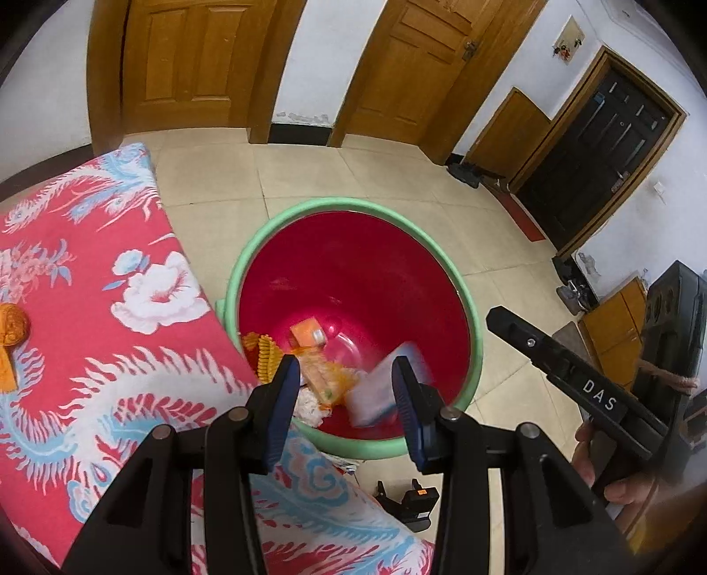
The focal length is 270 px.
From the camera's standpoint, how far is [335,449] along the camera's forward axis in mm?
162

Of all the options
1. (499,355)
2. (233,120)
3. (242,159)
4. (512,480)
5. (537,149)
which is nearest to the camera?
(512,480)

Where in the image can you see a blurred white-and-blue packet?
(379, 389)

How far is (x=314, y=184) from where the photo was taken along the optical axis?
1.17m

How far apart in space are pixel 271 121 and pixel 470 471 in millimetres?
1495

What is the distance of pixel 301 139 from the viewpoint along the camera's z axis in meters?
1.30

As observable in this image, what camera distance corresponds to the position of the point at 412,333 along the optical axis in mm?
363

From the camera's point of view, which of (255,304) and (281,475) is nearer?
(281,475)

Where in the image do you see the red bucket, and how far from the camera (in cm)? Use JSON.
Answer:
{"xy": [353, 266], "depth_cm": 35.3}

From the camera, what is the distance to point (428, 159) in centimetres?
181.3

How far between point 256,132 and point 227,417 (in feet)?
4.80

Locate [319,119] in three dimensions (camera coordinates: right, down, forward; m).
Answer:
(-0.167, -0.927, 1.243)

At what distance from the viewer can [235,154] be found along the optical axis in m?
1.12

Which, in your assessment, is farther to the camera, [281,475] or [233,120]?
[233,120]

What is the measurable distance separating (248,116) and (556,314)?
2181mm

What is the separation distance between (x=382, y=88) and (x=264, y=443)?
6.103 feet

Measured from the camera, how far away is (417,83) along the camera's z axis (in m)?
1.38

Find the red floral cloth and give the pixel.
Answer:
(110, 310)

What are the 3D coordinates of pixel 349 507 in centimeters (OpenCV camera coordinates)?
(-0.1, 11.8, 11.5)

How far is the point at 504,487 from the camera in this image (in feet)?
0.18
